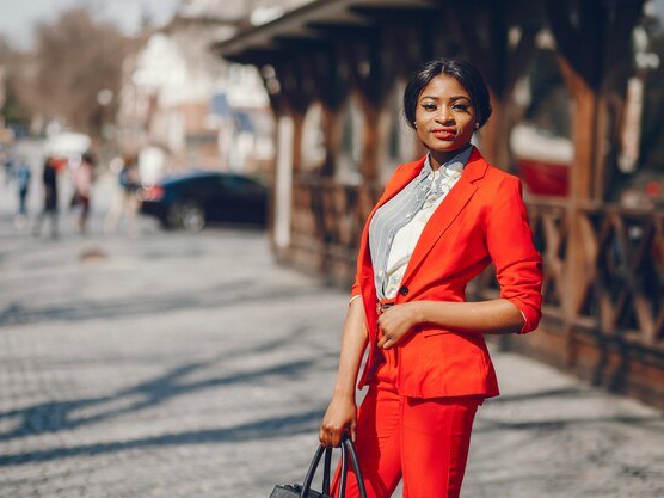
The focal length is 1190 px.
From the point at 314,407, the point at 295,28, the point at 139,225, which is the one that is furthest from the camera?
the point at 139,225

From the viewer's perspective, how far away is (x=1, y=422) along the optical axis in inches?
297

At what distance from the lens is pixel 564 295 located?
33.0 ft

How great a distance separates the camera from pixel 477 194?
2982 mm

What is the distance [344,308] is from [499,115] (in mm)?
3669

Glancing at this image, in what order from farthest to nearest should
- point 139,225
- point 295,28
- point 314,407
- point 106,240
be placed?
point 139,225
point 106,240
point 295,28
point 314,407

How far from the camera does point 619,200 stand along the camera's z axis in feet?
48.2

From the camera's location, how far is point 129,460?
21.6ft

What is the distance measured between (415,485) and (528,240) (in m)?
0.69

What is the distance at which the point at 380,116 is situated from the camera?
613 inches

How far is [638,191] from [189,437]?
887cm

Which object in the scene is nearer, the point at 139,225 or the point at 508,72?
the point at 508,72

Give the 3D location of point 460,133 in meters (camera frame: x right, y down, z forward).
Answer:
(0.33, -0.30, 3.06)

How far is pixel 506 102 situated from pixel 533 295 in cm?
871

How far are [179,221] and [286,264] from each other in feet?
33.4

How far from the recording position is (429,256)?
3002mm

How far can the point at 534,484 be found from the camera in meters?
6.20

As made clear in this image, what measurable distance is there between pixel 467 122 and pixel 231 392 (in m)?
5.88

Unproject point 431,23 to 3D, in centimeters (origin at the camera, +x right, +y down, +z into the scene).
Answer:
(113, -256, 1348)

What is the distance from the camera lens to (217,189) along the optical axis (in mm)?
29924

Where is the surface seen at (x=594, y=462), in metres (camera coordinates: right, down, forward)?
(1.49, 1.21, 6.73)

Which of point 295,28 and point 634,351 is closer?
point 634,351

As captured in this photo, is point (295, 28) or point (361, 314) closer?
point (361, 314)
